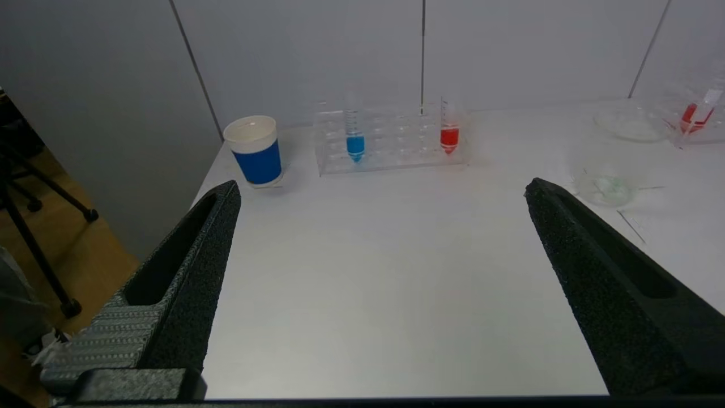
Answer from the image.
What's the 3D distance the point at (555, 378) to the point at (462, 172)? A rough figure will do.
32 centimeters
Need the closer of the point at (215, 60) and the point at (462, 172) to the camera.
the point at (462, 172)
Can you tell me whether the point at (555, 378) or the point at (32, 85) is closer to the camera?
the point at (555, 378)
